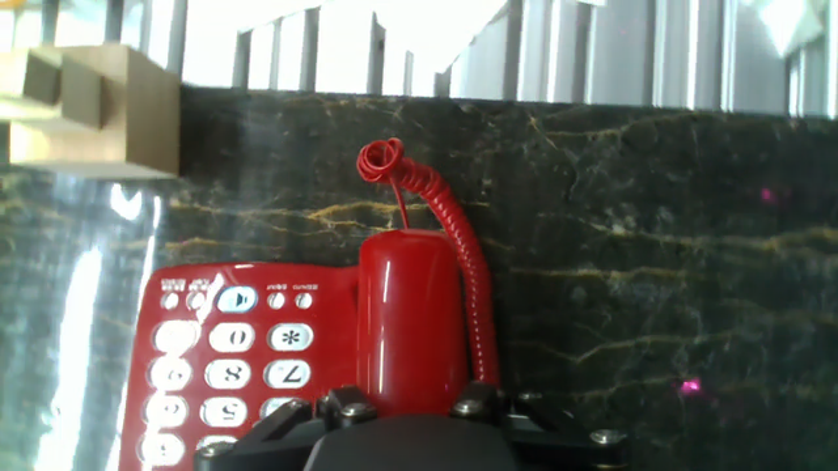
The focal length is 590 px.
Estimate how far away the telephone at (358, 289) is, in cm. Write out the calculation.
Real span ≈ 18.4 cm
Edges: (137, 337), (485, 262)
Apparent span = √((485 - 137)² + (337 - 262)²) = 356 px
Depth = focal length · real span / apparent span = 590 · 18.4 / 356 = 30.5 cm
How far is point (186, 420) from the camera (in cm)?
29.3
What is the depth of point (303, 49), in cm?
34.4
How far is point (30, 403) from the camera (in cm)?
33.8
